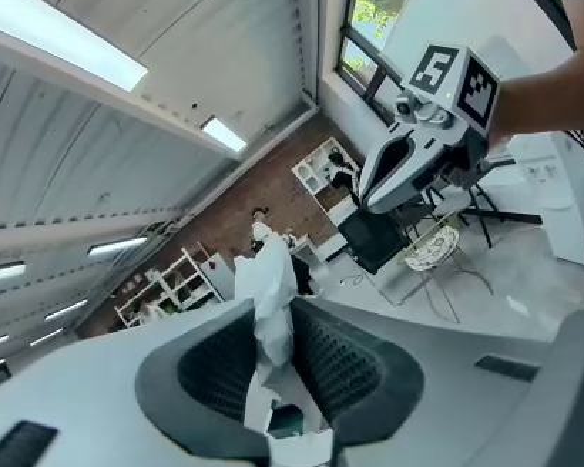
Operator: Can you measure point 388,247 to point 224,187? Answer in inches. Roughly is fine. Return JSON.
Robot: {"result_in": 183}
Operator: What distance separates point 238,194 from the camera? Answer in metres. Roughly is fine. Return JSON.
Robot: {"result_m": 6.23}
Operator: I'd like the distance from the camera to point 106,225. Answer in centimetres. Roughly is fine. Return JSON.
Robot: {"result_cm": 359}
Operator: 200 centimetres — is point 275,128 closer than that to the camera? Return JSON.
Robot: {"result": false}
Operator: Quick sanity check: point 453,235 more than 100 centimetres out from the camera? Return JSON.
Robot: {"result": true}
